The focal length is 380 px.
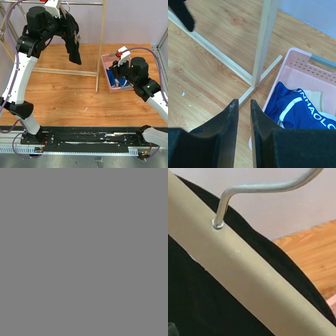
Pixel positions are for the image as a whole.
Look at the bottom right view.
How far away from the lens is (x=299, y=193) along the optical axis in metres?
0.679

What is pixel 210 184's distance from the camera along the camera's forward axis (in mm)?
569

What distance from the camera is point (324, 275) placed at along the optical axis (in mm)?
717

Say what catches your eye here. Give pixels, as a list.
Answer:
- pale wooden hanger (247, 271)

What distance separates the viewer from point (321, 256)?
2.442ft

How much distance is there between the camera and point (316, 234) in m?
0.776

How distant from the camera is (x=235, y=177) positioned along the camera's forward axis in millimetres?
577

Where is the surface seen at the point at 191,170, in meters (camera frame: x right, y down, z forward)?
(-0.082, -0.111, 0.532)

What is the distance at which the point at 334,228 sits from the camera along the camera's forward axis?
0.789m

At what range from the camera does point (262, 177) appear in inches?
23.84
